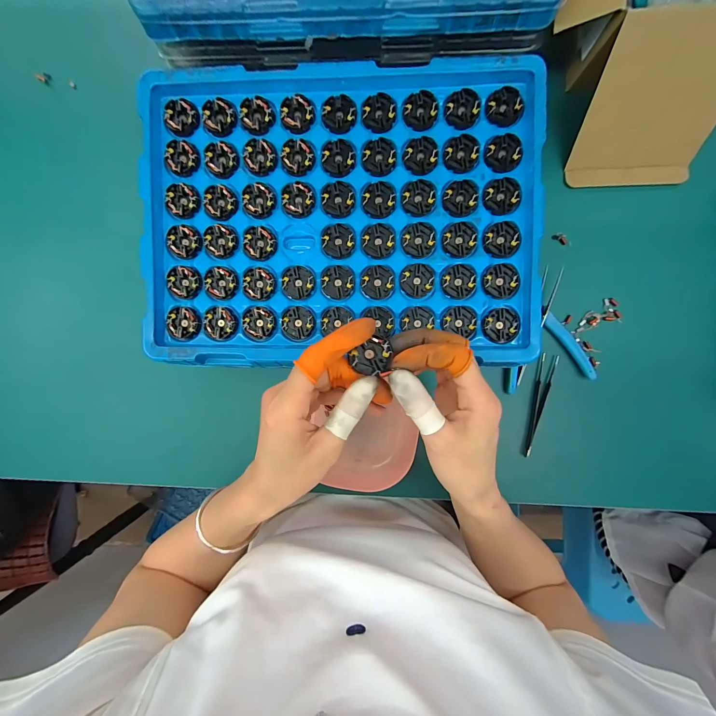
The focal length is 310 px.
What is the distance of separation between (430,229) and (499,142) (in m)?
0.10

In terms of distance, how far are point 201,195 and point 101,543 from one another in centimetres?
98.3

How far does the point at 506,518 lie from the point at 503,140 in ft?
1.09

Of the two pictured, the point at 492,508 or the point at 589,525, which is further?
the point at 589,525

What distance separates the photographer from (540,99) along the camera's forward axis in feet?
0.91

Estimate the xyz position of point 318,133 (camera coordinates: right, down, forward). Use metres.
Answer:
(-0.037, -0.214, 0.299)

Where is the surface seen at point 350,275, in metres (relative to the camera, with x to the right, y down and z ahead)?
(-0.008, -0.079, 0.300)

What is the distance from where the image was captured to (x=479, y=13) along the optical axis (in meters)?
0.27

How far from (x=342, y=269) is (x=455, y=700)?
0.30 m

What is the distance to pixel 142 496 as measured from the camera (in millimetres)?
972

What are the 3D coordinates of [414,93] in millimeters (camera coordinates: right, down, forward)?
(52, -243, 289)

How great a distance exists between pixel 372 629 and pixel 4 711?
208 mm

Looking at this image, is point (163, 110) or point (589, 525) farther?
point (589, 525)

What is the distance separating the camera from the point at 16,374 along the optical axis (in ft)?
1.92

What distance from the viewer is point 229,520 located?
0.816ft

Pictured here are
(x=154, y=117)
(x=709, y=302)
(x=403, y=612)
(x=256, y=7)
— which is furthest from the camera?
(x=709, y=302)

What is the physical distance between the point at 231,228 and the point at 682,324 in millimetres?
563

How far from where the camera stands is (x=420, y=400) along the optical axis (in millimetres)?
211

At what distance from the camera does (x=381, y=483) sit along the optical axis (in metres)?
0.35

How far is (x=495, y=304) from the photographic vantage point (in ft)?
0.98

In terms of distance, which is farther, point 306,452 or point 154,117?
point 154,117

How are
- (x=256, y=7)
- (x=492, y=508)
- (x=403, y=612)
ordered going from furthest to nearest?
(x=256, y=7), (x=492, y=508), (x=403, y=612)

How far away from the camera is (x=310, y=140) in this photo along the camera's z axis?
0.30 meters
